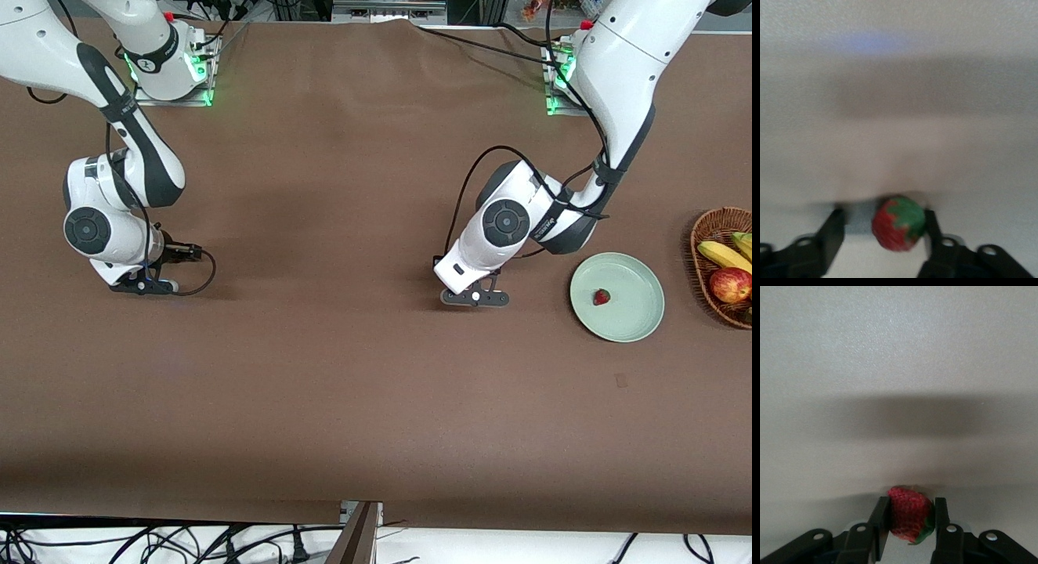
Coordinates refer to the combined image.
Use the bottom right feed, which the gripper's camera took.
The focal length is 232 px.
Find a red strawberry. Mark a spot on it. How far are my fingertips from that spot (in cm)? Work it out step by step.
Where the fingertips would meet: at (911, 511), depth ≈ 16.4 cm
Red strawberry: at (906, 515), depth ≈ 14.3 cm
Forward = object depth - fingertip depth = 14.3 - 16.4 = -2.1 cm
Right of the fingertips ≈ -0.2 cm
Down from the fingertips ≈ -0.5 cm
Straight-line distance = √(forward² + right² + down²) = √((-2.1)² + (-0.2)² + (-0.5)²) = 2.2 cm
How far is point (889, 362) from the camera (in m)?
0.142
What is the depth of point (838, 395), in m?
0.145
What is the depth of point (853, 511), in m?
0.163
